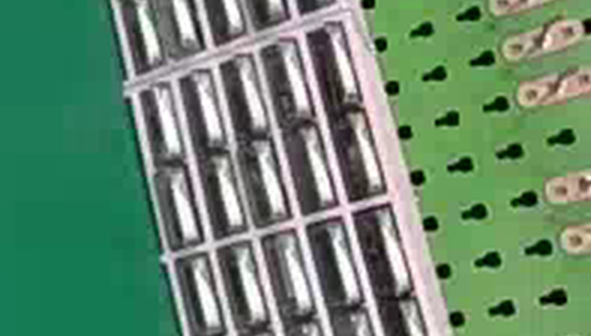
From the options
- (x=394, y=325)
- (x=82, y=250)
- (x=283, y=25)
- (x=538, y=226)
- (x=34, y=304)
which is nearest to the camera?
(x=34, y=304)

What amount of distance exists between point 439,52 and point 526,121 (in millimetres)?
114

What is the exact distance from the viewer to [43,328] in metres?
0.436

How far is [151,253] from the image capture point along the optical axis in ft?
1.883

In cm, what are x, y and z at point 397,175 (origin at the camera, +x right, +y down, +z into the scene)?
(8.4, 0.7, 54.3)

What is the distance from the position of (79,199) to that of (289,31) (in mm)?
228

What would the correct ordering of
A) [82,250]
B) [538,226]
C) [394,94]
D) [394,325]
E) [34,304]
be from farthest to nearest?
[394,94], [538,226], [394,325], [82,250], [34,304]

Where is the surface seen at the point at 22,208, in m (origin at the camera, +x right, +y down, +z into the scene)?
(-0.193, 0.029, 0.448)

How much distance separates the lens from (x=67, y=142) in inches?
20.11

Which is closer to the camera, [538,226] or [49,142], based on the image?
[49,142]

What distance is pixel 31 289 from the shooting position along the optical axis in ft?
1.430

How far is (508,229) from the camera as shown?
0.655 meters

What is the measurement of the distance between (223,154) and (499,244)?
0.965ft

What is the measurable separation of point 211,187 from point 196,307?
4.23 inches

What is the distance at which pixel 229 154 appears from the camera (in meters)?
0.573

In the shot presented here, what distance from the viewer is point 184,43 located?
0.589 metres

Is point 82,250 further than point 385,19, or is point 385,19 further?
point 385,19

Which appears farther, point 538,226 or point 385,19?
point 385,19

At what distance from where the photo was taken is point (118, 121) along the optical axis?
0.587m

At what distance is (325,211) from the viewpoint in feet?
1.800

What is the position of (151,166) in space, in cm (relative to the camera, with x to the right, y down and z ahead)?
(-13.3, -0.1, 59.2)

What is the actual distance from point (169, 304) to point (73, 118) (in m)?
0.185

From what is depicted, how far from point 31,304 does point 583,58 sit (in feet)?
1.804
